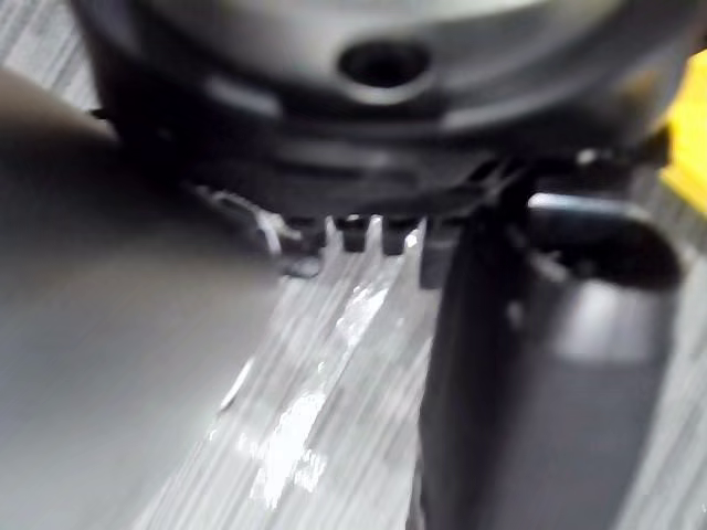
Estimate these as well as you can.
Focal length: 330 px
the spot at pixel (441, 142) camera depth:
1.9 inches
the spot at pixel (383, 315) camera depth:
24.4 inches
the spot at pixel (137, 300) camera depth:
2.7 inches
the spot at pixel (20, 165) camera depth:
1.9 inches
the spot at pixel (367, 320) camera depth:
24.4 inches
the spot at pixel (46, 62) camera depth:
22.9 inches
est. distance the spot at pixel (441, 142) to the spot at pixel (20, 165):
2.5 inches
